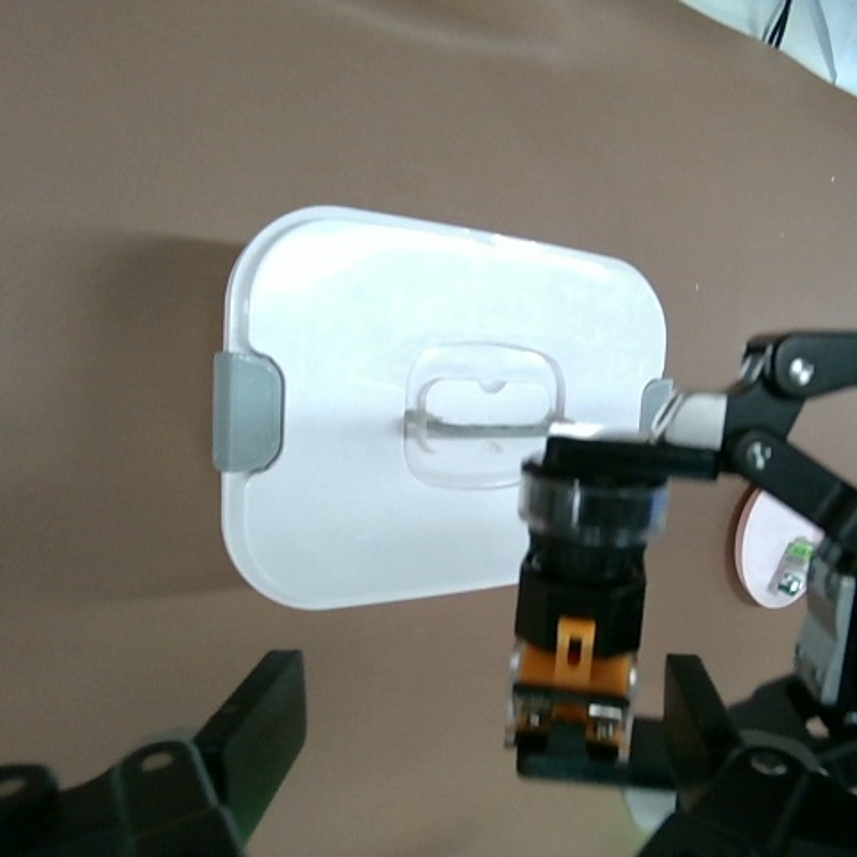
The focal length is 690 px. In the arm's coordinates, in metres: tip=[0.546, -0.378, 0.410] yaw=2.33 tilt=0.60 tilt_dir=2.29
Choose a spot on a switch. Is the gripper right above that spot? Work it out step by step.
Switch: pixel (575, 652)
Where the gripper would land: (483, 697)
Error right in the picture ~ 0.010 m
Error up in the picture ~ 0.017 m
Picture right, in the arm's axes = (cos(yaw), sin(yaw)) = (cos(2.33), sin(2.33)) = (-0.688, 0.725)
Picture up, in the arm's axes = (-sin(yaw), cos(yaw)) = (-0.725, -0.688)
Move = error right * picture right + error up * picture up = 0.010 * (-0.688, 0.725) + 0.017 * (-0.725, -0.688) = (-0.019, -0.004) m
New position = tip + move = (0.546, -0.378) + (-0.019, -0.004) = (0.527, -0.382) m
Length of the move = sqrt((-0.019)**2 + (-0.004)**2) = 0.019 m
Lined up (within 0.02 m)? 0.019 < 0.02, so yes
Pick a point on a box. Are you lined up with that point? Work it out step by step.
Box: pixel (343, 466)
Where the gripper would land: (483, 697)
Error right in the picture ~ 0.060 m (measured in the arm's xy plane; from this camera angle, the point appears left of the landing spot)
Error up in the picture ~ 0.019 m
Picture right, in the arm's axes = (cos(yaw), sin(yaw)) = (cos(2.33), sin(2.33)) = (-0.688, 0.725)
Picture up, in the arm's axes = (-sin(yaw), cos(yaw)) = (-0.725, -0.688)
Move = error right * picture right + error up * picture up = 0.060 * (-0.688, 0.725) + 0.019 * (-0.725, -0.688) = (-0.055, 0.030) m
New position = tip + move = (0.546, -0.378) + (-0.055, 0.030) = (0.491, -0.348) m
Length of the move = sqrt((-0.055)**2 + 0.030**2) = 0.063 m
Lined up (within 0.02 m)? 0.063 >= 0.02, so no
